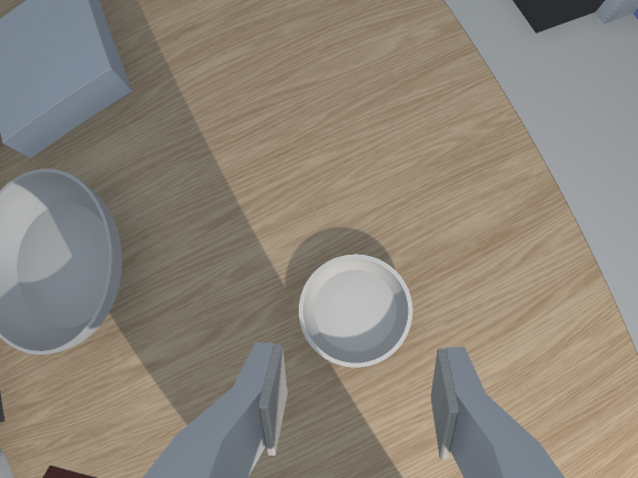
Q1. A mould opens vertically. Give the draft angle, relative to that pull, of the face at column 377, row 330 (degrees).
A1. 90

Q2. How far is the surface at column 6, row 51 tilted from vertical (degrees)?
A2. 90

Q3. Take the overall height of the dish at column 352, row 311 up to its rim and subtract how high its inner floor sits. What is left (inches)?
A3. 0.6

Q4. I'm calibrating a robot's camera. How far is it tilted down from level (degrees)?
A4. 82

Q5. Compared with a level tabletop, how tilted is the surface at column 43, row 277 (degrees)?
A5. 0

